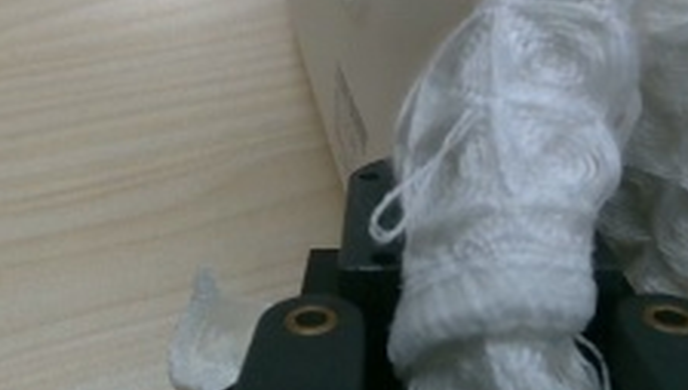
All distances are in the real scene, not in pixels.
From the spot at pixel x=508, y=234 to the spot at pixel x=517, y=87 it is 1.7 cm.
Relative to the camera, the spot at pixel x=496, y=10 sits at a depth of 7.8 cm.
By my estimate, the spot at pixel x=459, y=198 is 7.4 cm from the camera.
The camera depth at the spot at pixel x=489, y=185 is 7.3 cm.
